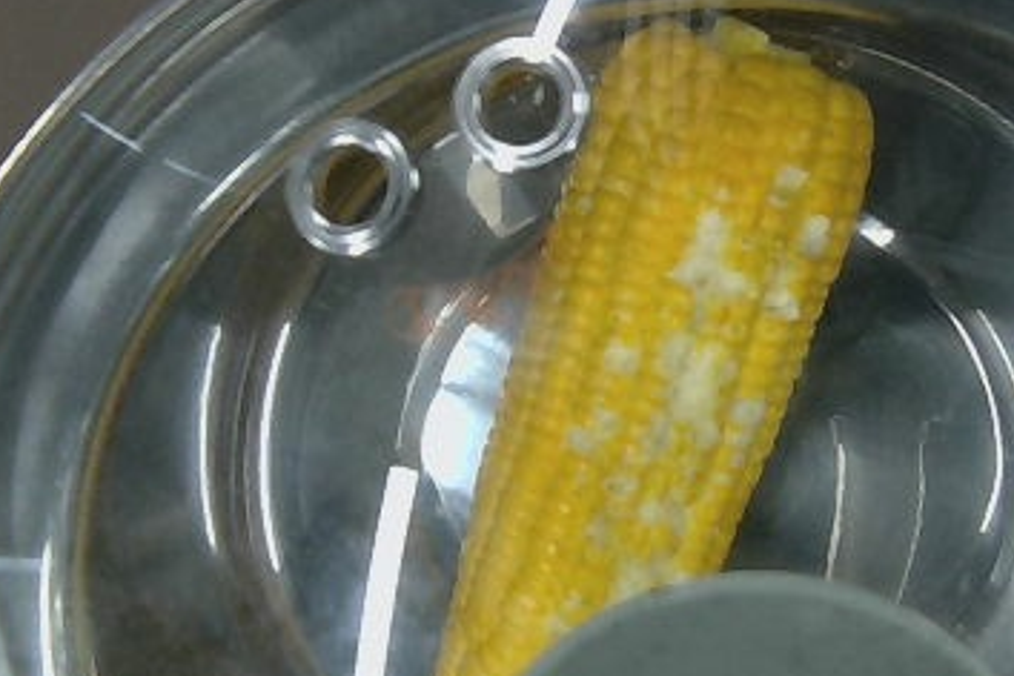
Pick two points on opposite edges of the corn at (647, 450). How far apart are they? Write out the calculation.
Actual size ≈ 4.9 cm
Opposite edges: (501, 401), (753, 486)
Apparent size = sqrt((753 - 501)^2 + (486 - 401)^2) = 266 px
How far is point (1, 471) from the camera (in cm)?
19.5
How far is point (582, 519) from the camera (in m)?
0.239
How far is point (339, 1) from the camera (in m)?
0.184
